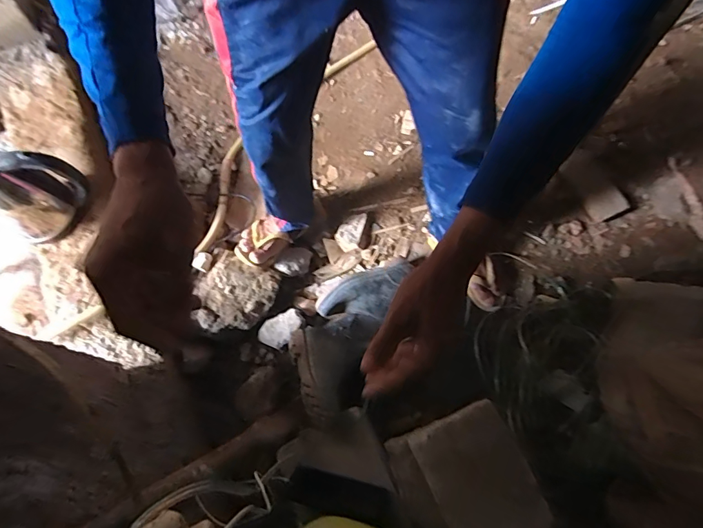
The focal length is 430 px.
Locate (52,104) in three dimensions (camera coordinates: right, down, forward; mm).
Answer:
(-780, -415, 1134)

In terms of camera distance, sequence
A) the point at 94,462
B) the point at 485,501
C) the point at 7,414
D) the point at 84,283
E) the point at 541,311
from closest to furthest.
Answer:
the point at 7,414 < the point at 94,462 < the point at 485,501 < the point at 84,283 < the point at 541,311

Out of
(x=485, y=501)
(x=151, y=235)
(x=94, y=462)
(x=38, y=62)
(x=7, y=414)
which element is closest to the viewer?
(x=151, y=235)

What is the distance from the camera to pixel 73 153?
1080 millimetres

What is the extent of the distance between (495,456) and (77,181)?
0.98 m

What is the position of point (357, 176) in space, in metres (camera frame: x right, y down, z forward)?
(0.018, -0.252, 1.253)

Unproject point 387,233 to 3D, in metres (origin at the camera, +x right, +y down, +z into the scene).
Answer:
(0.096, -0.080, 1.167)

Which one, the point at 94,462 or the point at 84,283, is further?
the point at 84,283

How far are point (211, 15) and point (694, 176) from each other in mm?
1345

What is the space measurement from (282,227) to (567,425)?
32.11 inches

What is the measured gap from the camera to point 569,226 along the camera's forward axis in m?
1.17

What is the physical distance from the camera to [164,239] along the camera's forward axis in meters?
0.32

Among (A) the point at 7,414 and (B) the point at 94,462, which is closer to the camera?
(A) the point at 7,414

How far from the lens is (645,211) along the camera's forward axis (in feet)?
3.89

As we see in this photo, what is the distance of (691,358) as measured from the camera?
959 millimetres

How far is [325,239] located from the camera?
1.17m

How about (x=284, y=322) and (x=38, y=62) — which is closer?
(x=284, y=322)

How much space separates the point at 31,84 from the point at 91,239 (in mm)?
515

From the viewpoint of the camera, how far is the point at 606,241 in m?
1.16

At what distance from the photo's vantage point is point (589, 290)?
1079 millimetres

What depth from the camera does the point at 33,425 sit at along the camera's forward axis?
0.54 meters

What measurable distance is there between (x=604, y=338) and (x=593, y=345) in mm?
32

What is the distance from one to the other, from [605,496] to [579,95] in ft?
2.79
